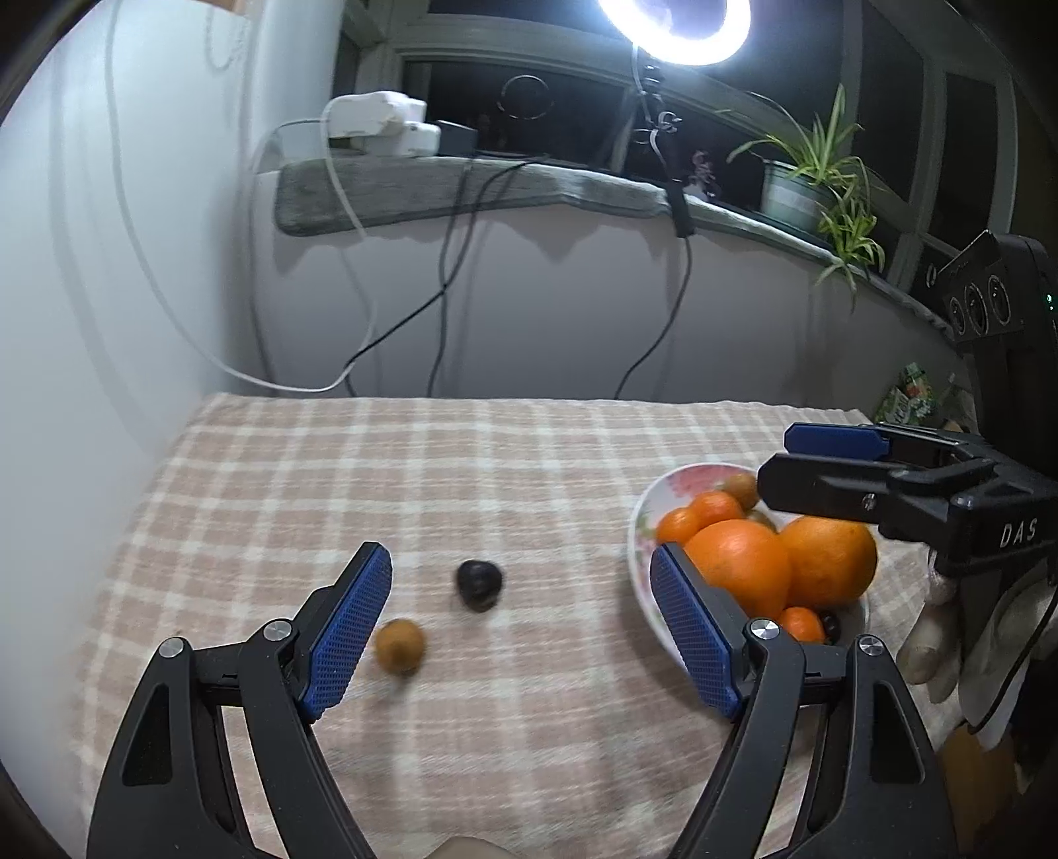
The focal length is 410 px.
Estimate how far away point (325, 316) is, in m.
0.423
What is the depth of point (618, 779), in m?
0.131
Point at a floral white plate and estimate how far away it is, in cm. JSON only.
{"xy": [674, 490], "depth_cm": 24.7}
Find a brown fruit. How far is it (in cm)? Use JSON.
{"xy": [398, 642], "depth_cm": 16.0}
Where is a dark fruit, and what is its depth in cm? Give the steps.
Pixel: (479, 579)
Endpoints: (457, 586), (502, 586)
Apparent size = 502 - 457 = 45 px
Real size ≈ 2.3 cm
Depth = focal length · real size / apparent size = 410 · 2.3 / 45 = 21.0 cm
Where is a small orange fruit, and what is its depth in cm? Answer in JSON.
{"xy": [678, 526], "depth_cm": 20.9}
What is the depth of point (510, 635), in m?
0.189
